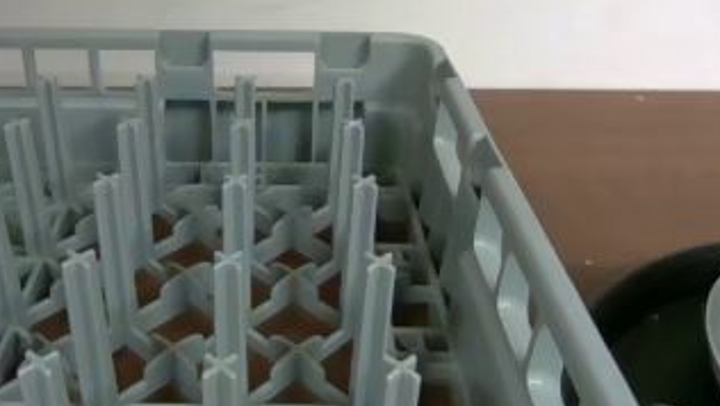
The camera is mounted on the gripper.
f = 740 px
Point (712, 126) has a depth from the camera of 610 millimetres.
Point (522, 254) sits 270 millimetres from the camera.
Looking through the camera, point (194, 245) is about 403 millimetres away.
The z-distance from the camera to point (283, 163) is 459 millimetres.
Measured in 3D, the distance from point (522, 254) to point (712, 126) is 411 millimetres.
